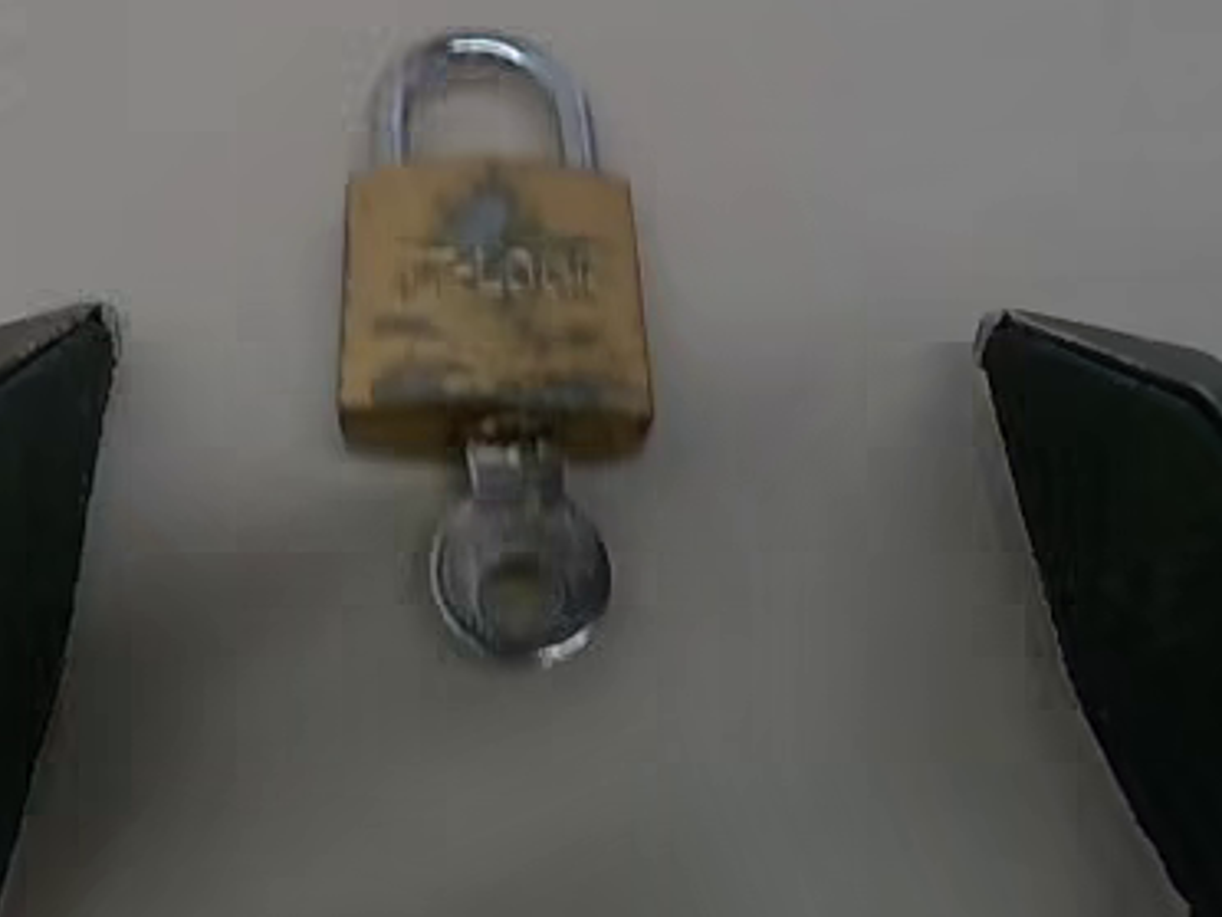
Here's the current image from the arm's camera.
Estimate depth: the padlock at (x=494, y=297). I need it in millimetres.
96

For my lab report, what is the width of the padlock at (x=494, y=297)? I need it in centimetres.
2.2

